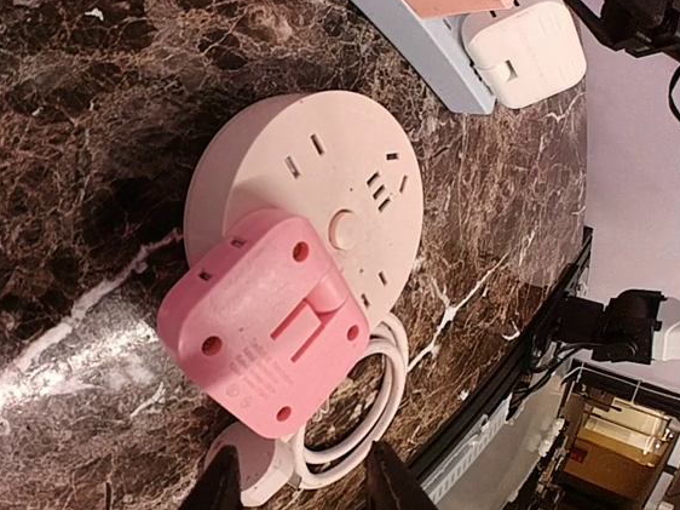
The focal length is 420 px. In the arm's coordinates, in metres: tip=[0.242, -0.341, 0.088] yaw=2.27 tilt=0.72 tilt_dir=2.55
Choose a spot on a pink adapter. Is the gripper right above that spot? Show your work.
Pink adapter: at (264, 324)
Where the gripper would land: (241, 410)
Offset right in the picture ≈ 0.008 m
Offset up in the picture ≈ 0.026 m
Picture right, in the arm's axes = (cos(yaw), sin(yaw)) = (cos(2.27), sin(2.27)) = (-0.644, 0.765)
Picture up, in the arm's axes = (-sin(yaw), cos(yaw)) = (-0.765, -0.644)
Move = offset right × picture right + offset up × picture up = 0.008 × (-0.644, 0.765) + 0.026 × (-0.765, -0.644) = (-0.025, -0.011) m
Goal = tip + move = (0.242, -0.341) + (-0.025, -0.011) = (0.217, -0.352) m
Length of the move = √((-0.025)² + (-0.011)²) = 0.027 m
Lined up (within 0.02 m)? 0.027 ≥ 0.02, so no
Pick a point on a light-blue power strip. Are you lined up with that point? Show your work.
Light-blue power strip: at (428, 43)
Where the gripper would land: (241, 410)
Offset right in the picture ≈ 0.118 m
Offset up in the picture ≈ 0.122 m
Picture right, in the arm's axes = (cos(yaw), sin(yaw)) = (cos(2.27), sin(2.27)) = (-0.644, 0.765)
Picture up, in the arm's axes = (-sin(yaw), cos(yaw)) = (-0.765, -0.644)
Move = offset right × picture right + offset up × picture up = 0.118 × (-0.644, 0.765) + 0.122 × (-0.765, -0.644) = (-0.169, 0.012) m
Goal = tip + move = (0.242, -0.341) + (-0.169, 0.012) = (0.073, -0.329) m
Length of the move = √((-0.169)² + 0.012²) = 0.169 m
Lined up (within 0.02 m)? 0.169 ≥ 0.02, so no
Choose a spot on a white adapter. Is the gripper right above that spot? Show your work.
White adapter: at (525, 49)
Where the gripper would land: (241, 410)
Offset right in the picture ≈ 0.153 m
Offset up in the picture ≈ 0.123 m
Picture right, in the arm's axes = (cos(yaw), sin(yaw)) = (cos(2.27), sin(2.27)) = (-0.644, 0.765)
Picture up, in the arm's axes = (-sin(yaw), cos(yaw)) = (-0.765, -0.644)
Move = offset right × picture right + offset up × picture up = 0.153 × (-0.644, 0.765) + 0.123 × (-0.765, -0.644) = (-0.193, 0.038) m
Goal = tip + move = (0.242, -0.341) + (-0.193, 0.038) = (0.049, -0.303) m
Length of the move = √((-0.193)² + 0.038²) = 0.197 m
Lined up (within 0.02 m)? 0.197 ≥ 0.02, so no
